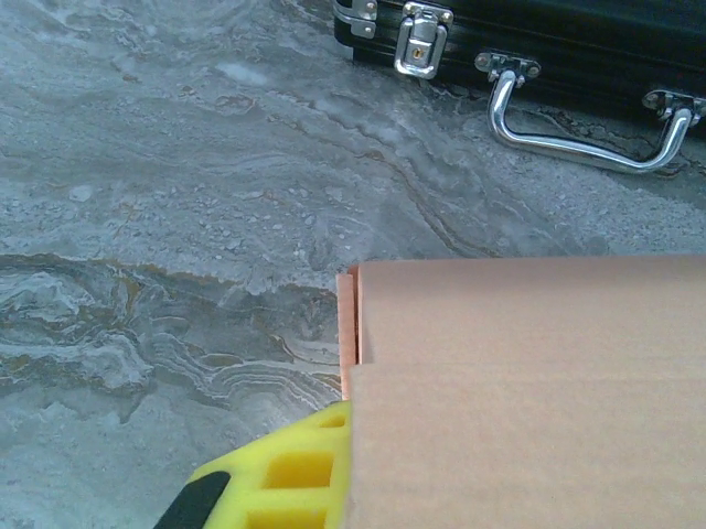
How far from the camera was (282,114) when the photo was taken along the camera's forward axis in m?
0.247

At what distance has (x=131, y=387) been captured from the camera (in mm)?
173

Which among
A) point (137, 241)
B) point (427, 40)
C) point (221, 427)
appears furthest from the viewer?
point (427, 40)

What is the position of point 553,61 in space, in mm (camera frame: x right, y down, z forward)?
(105, -110, 231)

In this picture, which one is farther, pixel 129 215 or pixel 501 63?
pixel 501 63

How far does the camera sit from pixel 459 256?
21.1 cm

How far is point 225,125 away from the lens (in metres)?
0.240

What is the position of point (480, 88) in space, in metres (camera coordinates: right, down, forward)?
(0.074, -0.107, 0.262)

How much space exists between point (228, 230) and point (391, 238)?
3.11 inches

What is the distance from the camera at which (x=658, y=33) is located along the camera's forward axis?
0.211m

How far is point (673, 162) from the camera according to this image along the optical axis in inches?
9.93

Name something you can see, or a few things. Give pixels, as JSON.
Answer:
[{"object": "cardboard panel", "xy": [530, 387]}]

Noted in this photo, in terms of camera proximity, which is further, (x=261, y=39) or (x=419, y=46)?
(x=261, y=39)

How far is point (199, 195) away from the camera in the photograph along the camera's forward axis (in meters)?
0.217

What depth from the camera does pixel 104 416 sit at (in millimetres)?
168

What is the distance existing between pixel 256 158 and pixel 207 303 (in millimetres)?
85

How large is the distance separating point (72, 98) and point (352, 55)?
166 millimetres

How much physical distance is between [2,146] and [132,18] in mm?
118
